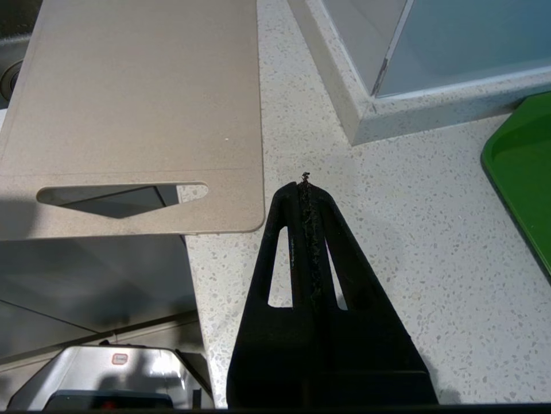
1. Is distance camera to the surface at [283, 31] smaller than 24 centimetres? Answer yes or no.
No
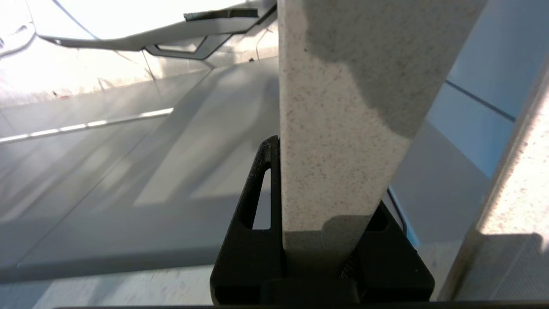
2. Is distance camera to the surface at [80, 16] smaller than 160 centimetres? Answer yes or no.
Yes
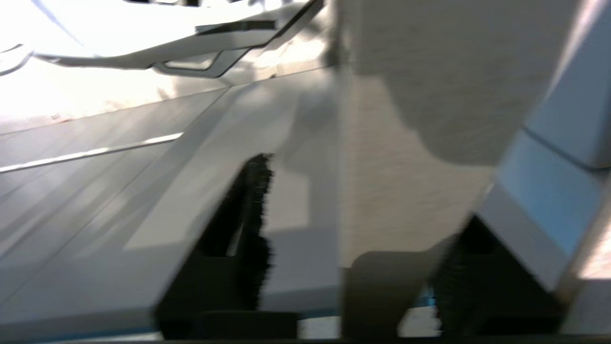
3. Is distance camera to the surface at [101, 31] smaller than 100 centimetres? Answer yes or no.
Yes
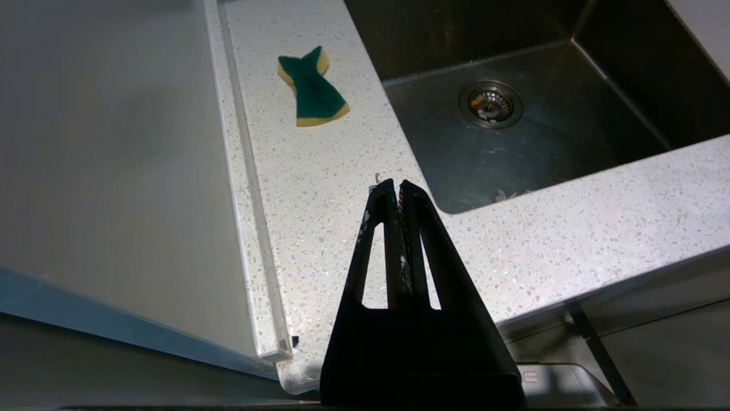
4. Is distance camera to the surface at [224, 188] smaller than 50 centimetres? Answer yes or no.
Yes
